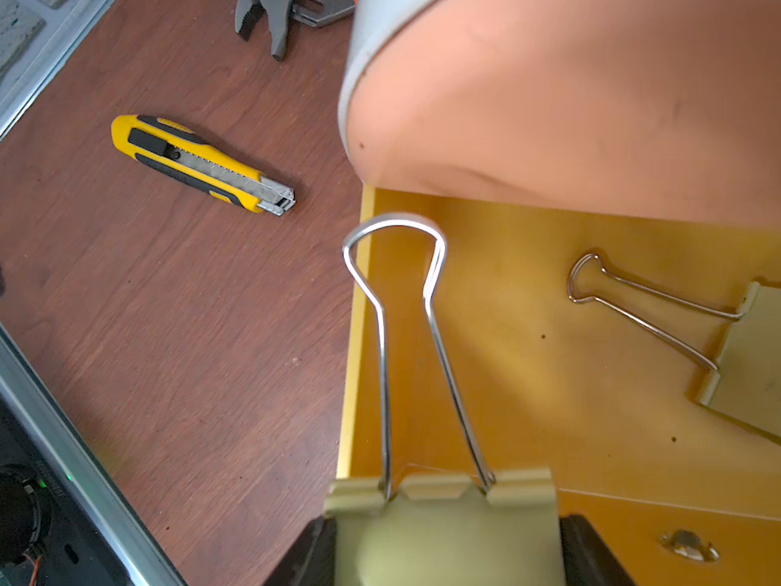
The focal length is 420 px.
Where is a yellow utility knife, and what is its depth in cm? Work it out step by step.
Position in the image: (160, 143)
Endpoints: (114, 120), (290, 208)
Size in the image = √((290 - 114)² + (208 - 120)²) = 197 px
Physical size ≈ 14.9 cm
Depth = focal length × physical size / size in the image = 420 × 14.9 / 197 = 31.8 cm
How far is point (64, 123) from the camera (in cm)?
33.1
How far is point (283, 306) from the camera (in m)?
0.302
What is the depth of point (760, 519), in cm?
16.4
